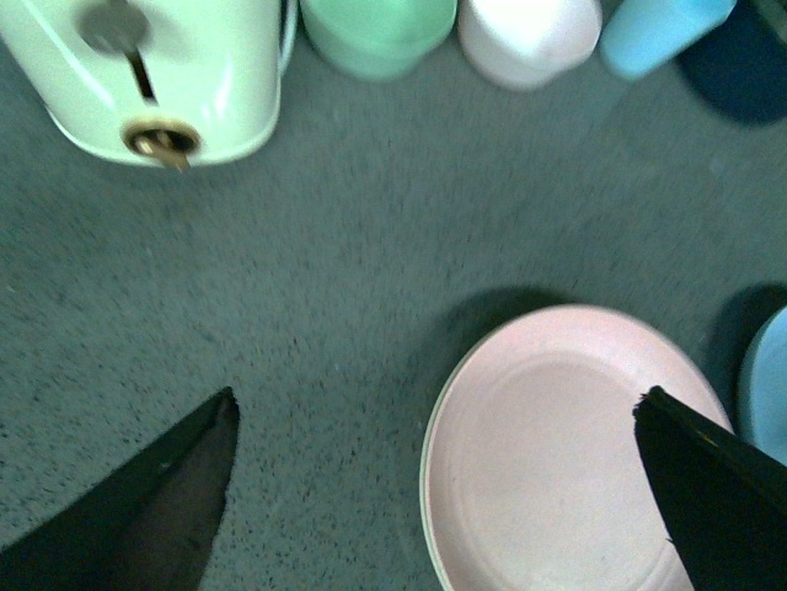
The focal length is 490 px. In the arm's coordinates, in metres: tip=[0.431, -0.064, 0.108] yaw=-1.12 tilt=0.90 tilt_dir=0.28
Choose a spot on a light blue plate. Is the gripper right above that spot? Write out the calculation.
Light blue plate: pixel (764, 372)
Where the gripper would land: (322, 457)
Offset right in the picture ≈ 0.346 m
Offset up in the picture ≈ 0.075 m
Picture right, in the arm's axes = (cos(yaw), sin(yaw)) = (cos(-1.12), sin(-1.12)) = (0.436, -0.900)
Picture up, in the arm's axes = (-sin(yaw), cos(yaw)) = (0.900, 0.436)
Move = offset right × picture right + offset up × picture up = 0.346 × (0.436, -0.900) + 0.075 × (0.900, 0.436) = (0.218, -0.279) m
Goal = tip + move = (0.431, -0.064) + (0.218, -0.279) = (0.649, -0.343) m
Length of the move = √(0.218² + (-0.279)²) = 0.354 m
Lined up (within 0.02 m)? 0.354 ≥ 0.02, so no
